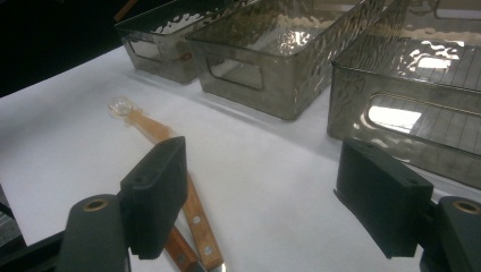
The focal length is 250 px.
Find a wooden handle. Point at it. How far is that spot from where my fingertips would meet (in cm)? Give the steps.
Where the fingertips would meet: at (259, 150), depth ≈ 11.2 cm
Wooden handle: at (204, 239), depth ≈ 17.2 cm
Forward = object depth − fingertip depth = 17.2 − 11.2 = 6.0 cm
Right of the fingertips ≈ -3.4 cm
Down from the fingertips ≈ 6.6 cm
Distance = √(forward² + right² + down²) = √(6.0² + (-3.4)² + 6.6²) = 9.5 cm
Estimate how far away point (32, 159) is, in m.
0.292
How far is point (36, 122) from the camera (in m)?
0.354
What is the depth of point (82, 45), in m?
0.555
